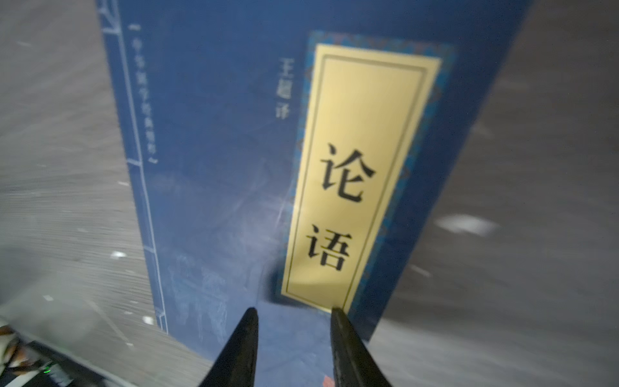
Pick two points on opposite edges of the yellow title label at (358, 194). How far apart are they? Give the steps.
Physical size ≈ 8.2 cm
Edges: (342, 307), (379, 50)
Size in the image = √((379 − 342)² + (307 − 50)²) = 260 px
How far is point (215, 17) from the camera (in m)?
0.063
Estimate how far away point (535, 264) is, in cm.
6.3
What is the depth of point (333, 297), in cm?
8.7
